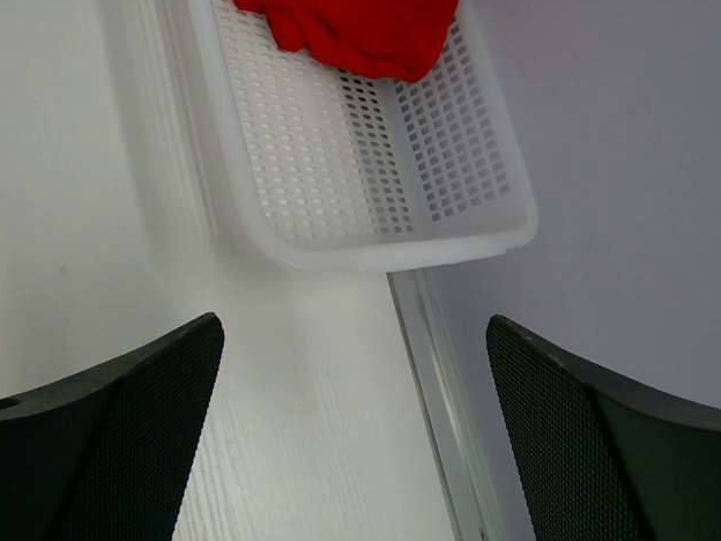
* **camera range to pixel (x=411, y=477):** 35 centimetres.
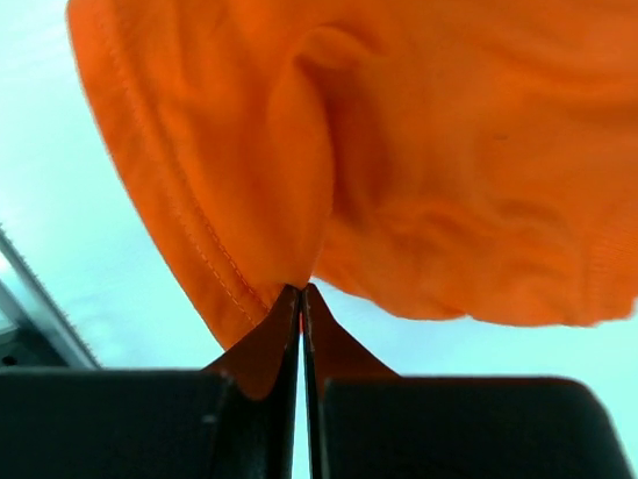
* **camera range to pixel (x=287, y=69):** 16 centimetres.
